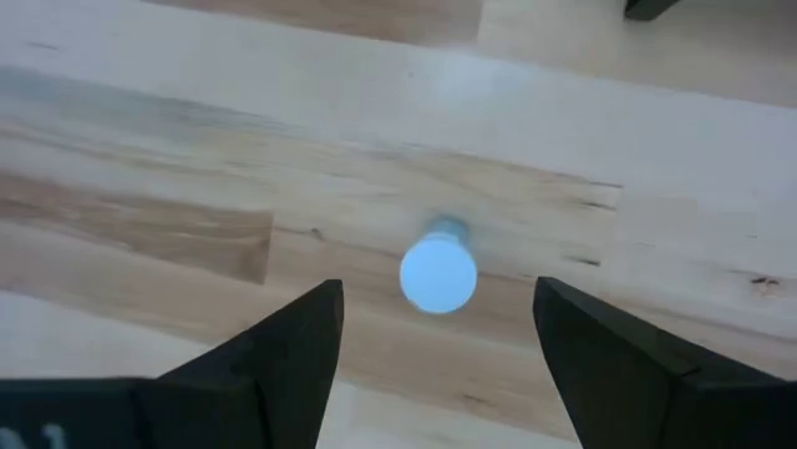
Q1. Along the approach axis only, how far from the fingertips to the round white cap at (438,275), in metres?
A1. Approximately 0.024 m.

